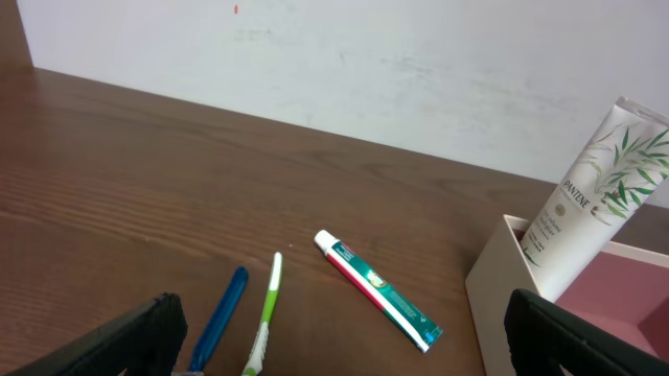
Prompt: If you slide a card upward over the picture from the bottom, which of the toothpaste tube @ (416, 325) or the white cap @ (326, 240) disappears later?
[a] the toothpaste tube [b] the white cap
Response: b

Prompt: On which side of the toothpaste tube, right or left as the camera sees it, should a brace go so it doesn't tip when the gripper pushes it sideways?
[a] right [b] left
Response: a

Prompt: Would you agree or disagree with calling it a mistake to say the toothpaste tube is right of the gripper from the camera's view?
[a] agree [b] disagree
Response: b

